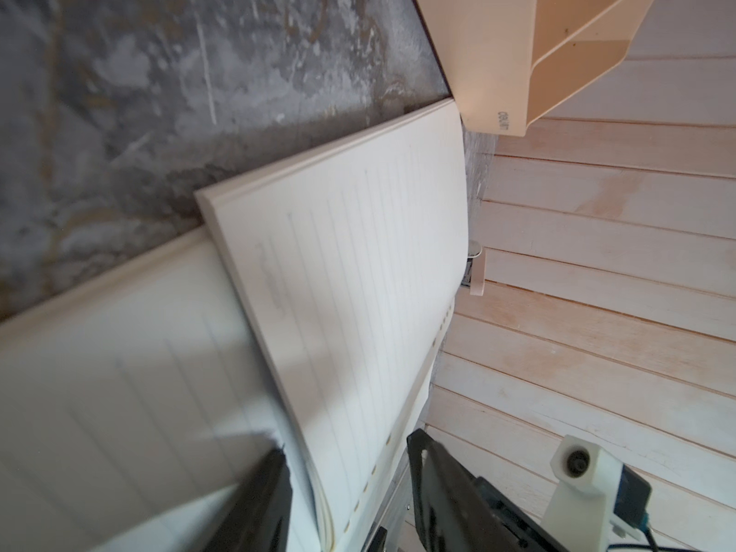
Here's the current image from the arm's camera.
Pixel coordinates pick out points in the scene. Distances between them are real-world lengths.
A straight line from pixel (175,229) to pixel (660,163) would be 57.8 cm long.
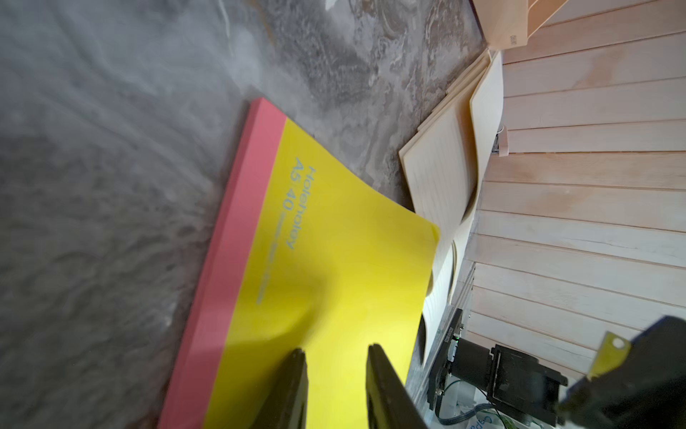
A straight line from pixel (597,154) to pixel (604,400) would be 59.4 cm long.
